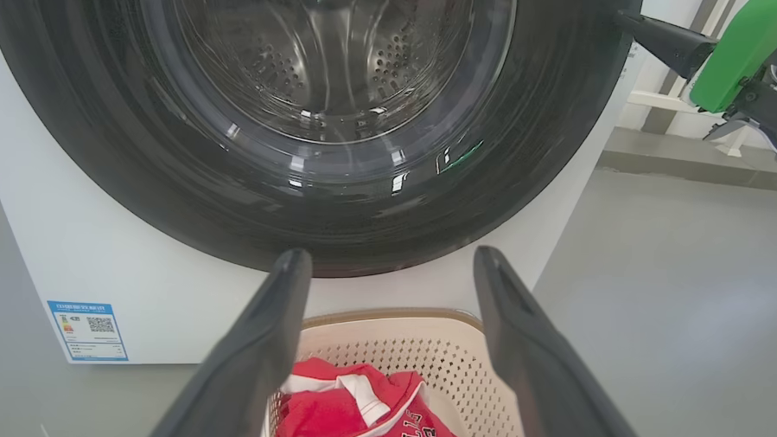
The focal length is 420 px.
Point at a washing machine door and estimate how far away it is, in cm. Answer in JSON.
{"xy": [54, 61], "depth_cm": 30.9}
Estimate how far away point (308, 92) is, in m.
0.423
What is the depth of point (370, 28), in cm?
38.6
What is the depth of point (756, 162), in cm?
160.8
